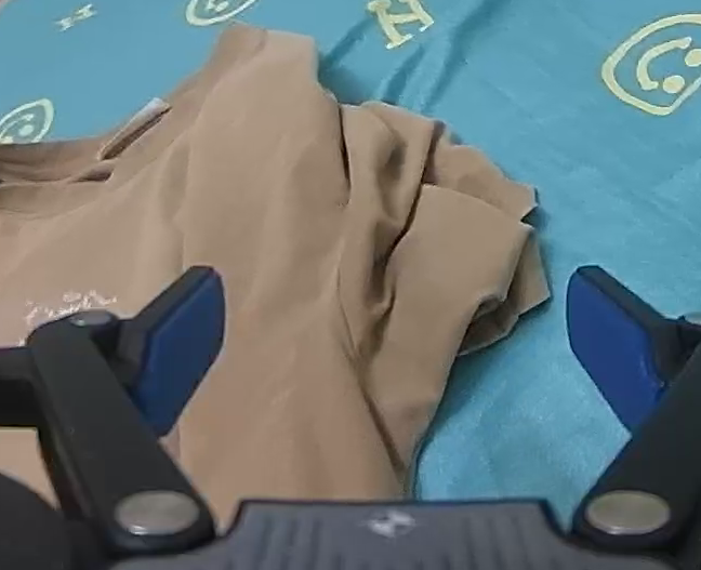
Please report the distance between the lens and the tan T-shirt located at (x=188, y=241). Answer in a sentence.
The camera is 14.3 in from the tan T-shirt located at (x=188, y=241).
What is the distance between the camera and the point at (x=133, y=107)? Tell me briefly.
Roughly 21.1 in from the viewpoint.
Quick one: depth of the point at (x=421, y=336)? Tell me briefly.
Approximately 11.5 in.
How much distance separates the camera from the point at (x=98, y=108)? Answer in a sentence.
It's 22.1 in away.
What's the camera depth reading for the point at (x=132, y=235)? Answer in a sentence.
I'd say 15.4 in.
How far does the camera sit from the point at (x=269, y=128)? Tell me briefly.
15.0 in or so.
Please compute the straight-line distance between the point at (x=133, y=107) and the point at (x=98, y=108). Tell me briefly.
Approximately 1.7 in.
